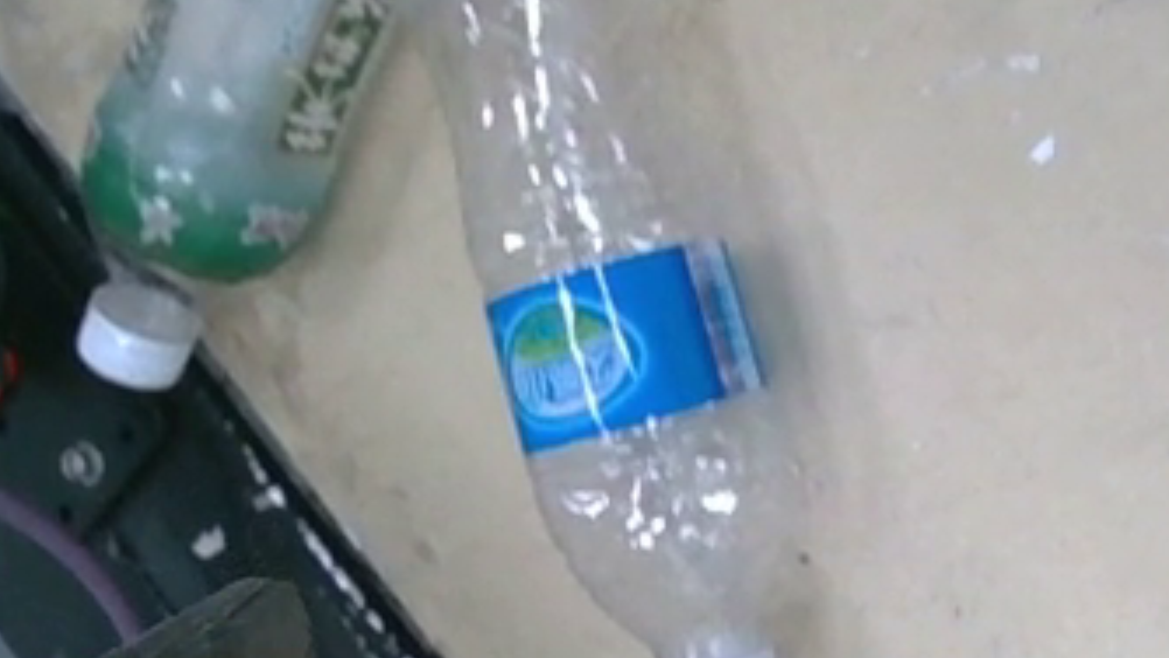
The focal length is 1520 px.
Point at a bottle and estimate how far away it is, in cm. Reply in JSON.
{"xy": [610, 285], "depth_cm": 35.6}
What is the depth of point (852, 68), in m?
0.39
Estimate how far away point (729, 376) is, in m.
0.37
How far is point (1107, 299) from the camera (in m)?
0.37
